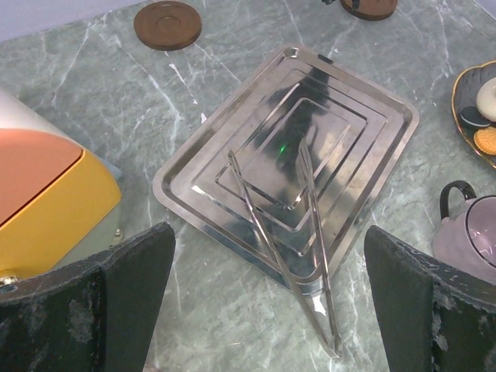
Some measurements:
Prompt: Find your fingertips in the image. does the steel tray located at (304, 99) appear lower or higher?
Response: Higher.

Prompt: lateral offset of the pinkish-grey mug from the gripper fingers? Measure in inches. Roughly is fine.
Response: 10 to the right

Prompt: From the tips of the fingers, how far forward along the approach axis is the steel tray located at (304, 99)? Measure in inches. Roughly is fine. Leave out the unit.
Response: 14

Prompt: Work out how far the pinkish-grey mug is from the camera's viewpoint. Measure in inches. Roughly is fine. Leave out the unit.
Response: 16

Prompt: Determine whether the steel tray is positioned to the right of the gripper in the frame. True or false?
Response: True.

